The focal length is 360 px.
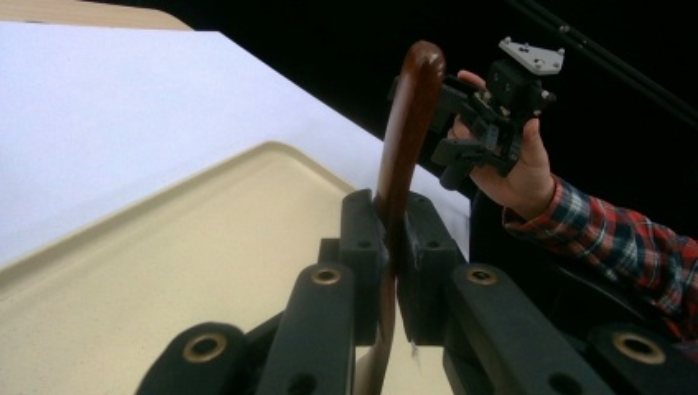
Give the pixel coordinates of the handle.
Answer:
[407,140]

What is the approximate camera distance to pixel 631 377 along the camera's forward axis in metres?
0.049

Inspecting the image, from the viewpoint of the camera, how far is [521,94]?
331 millimetres

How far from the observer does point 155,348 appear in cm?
17.6

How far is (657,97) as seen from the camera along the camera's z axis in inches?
39.78

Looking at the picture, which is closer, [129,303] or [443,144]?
[129,303]

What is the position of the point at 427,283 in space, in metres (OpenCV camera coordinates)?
(0.017, 0.018, 0.077)

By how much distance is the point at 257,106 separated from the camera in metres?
0.453

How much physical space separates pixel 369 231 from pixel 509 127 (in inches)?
11.99

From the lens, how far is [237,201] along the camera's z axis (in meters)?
0.290

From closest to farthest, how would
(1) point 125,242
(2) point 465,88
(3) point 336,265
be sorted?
(3) point 336,265
(1) point 125,242
(2) point 465,88

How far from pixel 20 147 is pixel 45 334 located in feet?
0.459

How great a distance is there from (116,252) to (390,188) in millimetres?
185

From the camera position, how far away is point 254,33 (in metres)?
1.279

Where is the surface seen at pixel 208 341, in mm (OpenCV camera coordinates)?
(-23, 23, 57)

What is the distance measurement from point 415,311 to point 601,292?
458mm

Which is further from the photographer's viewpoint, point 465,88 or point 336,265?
point 465,88

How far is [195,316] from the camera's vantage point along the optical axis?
198 millimetres
